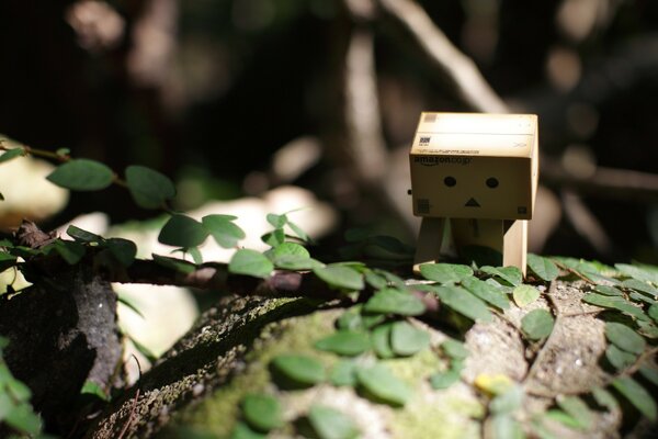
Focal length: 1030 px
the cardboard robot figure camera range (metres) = 0.406
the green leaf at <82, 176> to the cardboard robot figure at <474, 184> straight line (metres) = 0.150
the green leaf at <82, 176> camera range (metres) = 0.370
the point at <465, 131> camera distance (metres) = 0.410
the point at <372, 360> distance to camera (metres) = 0.351
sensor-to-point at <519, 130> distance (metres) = 0.405
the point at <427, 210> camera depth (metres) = 0.420
